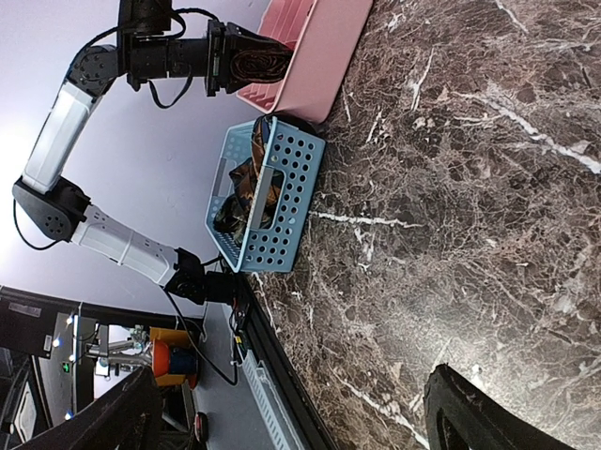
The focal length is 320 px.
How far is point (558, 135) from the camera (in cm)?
15.2
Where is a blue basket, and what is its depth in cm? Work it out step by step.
Pixel: (295, 152)
Opposite edges: (241, 271), (280, 120)
Size in the image = √((280 − 241)² + (271 − 120)²) = 156 px
Real size ≈ 19.9 cm
Distance from the camera = focal length × real size / size in the image = 320 × 19.9 / 156 = 40.8 cm
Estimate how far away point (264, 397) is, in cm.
44.9
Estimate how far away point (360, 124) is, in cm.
36.3
